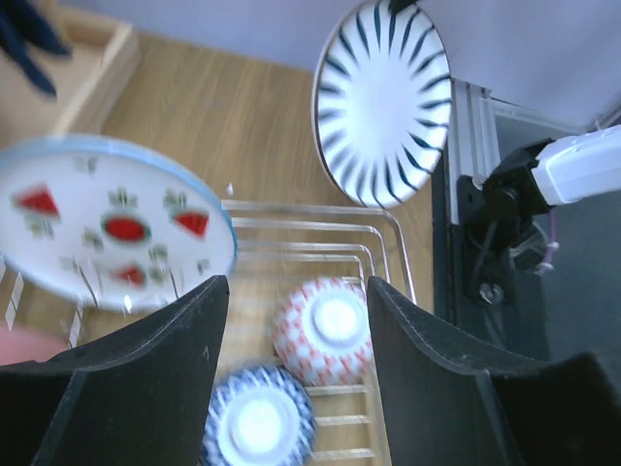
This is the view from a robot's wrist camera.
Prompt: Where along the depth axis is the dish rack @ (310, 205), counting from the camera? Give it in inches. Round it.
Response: Maybe 20 inches.

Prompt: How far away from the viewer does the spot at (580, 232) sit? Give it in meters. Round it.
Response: Its depth is about 0.57 meters.

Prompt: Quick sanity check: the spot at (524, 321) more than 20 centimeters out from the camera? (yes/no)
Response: Yes.

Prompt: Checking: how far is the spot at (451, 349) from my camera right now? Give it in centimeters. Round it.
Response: 8 centimeters, roughly.

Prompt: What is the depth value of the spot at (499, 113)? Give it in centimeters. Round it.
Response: 68 centimeters or so.

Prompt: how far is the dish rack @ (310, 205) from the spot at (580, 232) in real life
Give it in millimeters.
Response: Approximately 417 millimeters.

